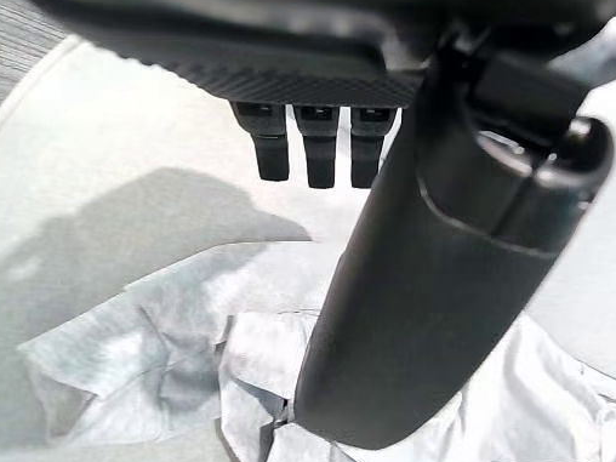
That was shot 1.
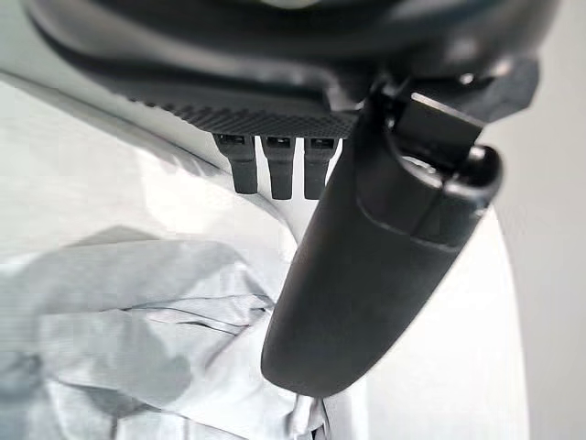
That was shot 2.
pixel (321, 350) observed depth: 8.5 cm
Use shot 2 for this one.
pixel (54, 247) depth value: 17.7 cm
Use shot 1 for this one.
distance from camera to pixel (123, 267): 21.7 cm
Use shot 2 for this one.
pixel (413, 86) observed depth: 5.0 cm
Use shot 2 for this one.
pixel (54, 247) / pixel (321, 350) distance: 19.2 cm
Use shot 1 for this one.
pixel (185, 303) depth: 21.4 cm
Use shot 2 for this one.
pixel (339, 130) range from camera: 7.0 cm
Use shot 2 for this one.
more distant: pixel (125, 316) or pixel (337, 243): pixel (125, 316)
